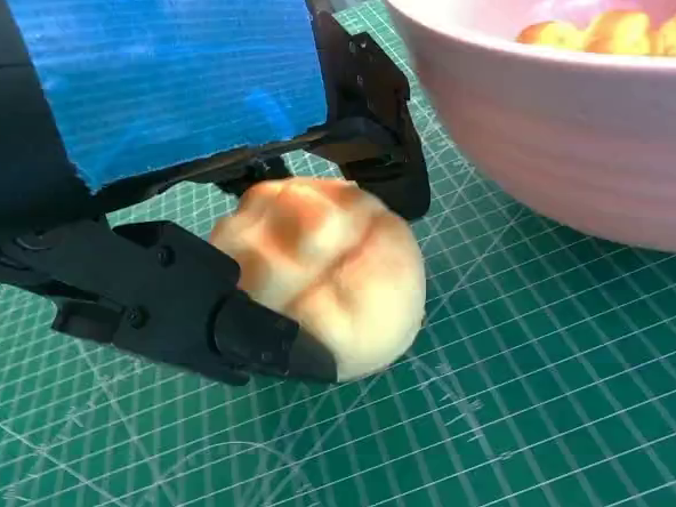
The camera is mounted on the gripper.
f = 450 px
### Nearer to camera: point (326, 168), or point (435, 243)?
point (435, 243)

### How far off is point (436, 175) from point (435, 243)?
1.7 inches

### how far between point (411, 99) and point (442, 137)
1.7 inches

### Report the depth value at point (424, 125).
9.5 inches

